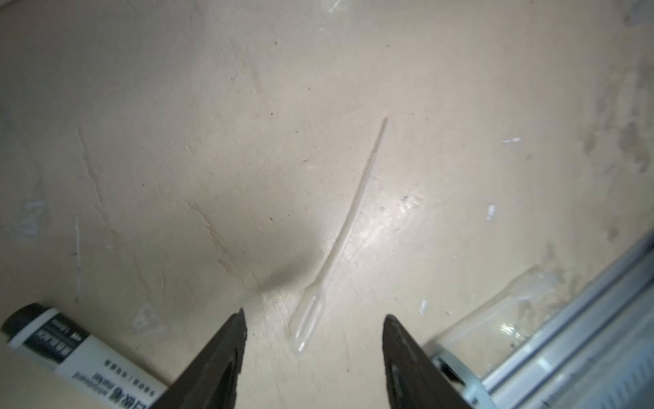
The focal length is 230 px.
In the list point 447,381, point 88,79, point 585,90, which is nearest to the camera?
point 447,381

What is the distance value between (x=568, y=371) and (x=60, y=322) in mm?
362

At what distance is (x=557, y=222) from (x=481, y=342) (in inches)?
4.22

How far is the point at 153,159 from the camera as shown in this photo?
11.5cm

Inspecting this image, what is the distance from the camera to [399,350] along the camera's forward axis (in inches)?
2.96

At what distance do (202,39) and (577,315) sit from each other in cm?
33.9

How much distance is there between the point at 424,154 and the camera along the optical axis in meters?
0.150

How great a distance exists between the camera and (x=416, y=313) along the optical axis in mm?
159

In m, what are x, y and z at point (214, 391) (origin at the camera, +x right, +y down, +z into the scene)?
(-0.029, 0.054, 0.068)

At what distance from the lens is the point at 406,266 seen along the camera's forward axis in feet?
0.505

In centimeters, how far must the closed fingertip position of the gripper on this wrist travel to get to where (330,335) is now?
6.2

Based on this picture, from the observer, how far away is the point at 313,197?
0.444ft

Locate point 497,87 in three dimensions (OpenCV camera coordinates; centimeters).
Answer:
(12.7, -7.1, 15.8)

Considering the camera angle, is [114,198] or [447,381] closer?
[447,381]

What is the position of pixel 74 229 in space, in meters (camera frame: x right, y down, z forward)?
(-0.116, 0.015, 0.111)

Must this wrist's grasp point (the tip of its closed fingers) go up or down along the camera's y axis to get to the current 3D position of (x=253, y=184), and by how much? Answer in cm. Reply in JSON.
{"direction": "up", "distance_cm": 5.8}

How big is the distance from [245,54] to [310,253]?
0.356 feet

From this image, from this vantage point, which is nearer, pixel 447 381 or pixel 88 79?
pixel 447 381

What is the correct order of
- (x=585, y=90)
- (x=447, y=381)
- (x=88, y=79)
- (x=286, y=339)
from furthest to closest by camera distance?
(x=585, y=90) > (x=286, y=339) > (x=88, y=79) > (x=447, y=381)

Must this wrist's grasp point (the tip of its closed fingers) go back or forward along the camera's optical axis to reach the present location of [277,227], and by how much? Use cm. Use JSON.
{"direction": "forward", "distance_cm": 3.8}

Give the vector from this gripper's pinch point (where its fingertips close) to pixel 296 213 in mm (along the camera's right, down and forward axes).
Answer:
(-10, -42, 40)

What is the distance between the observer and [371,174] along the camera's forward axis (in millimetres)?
142

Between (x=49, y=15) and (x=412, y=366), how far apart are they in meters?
0.193

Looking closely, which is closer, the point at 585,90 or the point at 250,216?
the point at 250,216

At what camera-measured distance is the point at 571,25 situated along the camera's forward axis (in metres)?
0.168

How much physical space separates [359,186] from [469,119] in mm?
89

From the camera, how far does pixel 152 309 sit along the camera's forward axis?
121mm
